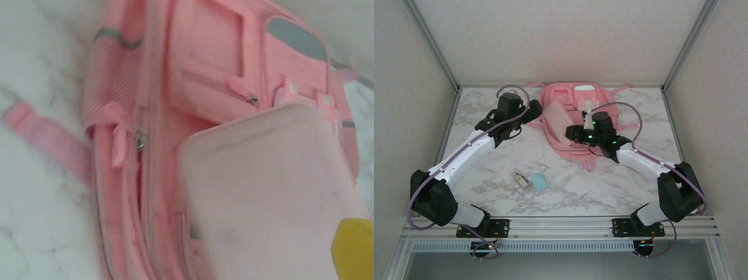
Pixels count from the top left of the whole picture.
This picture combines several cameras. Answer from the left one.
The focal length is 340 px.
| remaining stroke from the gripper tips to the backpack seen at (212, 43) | 26.9 centimeters |
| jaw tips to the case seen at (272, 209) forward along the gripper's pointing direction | 9.7 centimeters |
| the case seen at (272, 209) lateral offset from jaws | 7.1 centimeters right |
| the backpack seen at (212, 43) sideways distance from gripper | 4.9 centimeters right |
